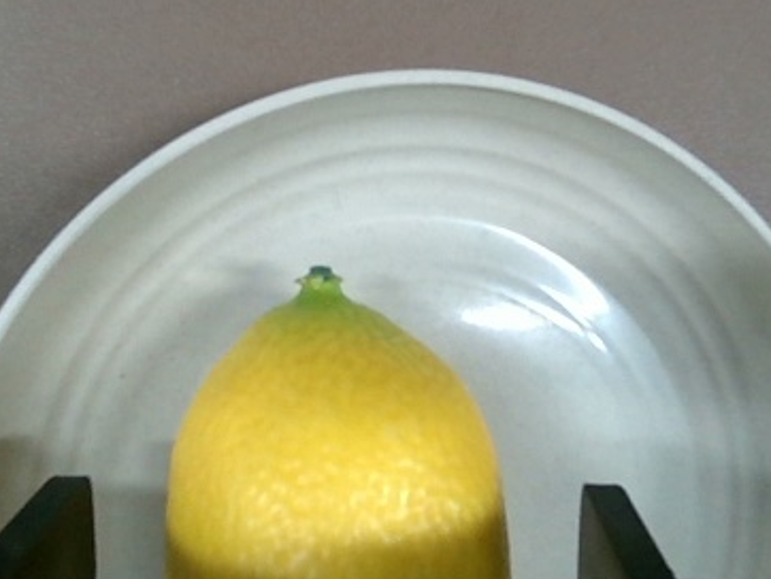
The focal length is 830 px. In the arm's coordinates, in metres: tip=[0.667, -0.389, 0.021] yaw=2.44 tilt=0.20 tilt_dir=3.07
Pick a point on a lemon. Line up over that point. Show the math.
Lemon: pixel (339, 482)
Going straight down, the gripper lands at: (338, 523)
Offset right in the image ~ -0.003 m
Offset up in the image ~ 0.021 m
Image right, in the arm's axes = (cos(yaw), sin(yaw)) = (cos(2.44), sin(2.44)) = (-0.764, 0.645)
Image up, in the arm's axes = (-sin(yaw), cos(yaw)) = (-0.645, -0.764)
Move = offset right * image right + offset up * image up = -0.003 * (-0.764, 0.645) + 0.021 * (-0.645, -0.764) = (-0.011, -0.018) m
Goal = tip + move = (0.667, -0.389) + (-0.011, -0.018) = (0.656, -0.407) m
Length of the move = sqrt((-0.011)**2 + (-0.018)**2) = 0.021 m
Lined up to begin with (within 0.02 m)? 0.021 >= 0.02, so no
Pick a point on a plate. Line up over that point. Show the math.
Plate: pixel (661, 373)
Going straight down, the gripper lands at: (338, 523)
Offset right in the image ~ 0.074 m
Offset up in the image ~ 0.026 m
Image right, in the arm's axes = (cos(yaw), sin(yaw)) = (cos(2.44), sin(2.44)) = (-0.764, 0.645)
Image up, in the arm's axes = (-sin(yaw), cos(yaw)) = (-0.645, -0.764)
Move = offset right * image right + offset up * image up = 0.074 * (-0.764, 0.645) + 0.026 * (-0.645, -0.764) = (-0.073, 0.028) m
Goal = tip + move = (0.667, -0.389) + (-0.073, 0.028) = (0.594, -0.361) m
Length of the move = sqrt((-0.073)**2 + 0.028**2) = 0.078 m
Lined up to begin with (within 0.02 m)? 0.078 >= 0.02, so no
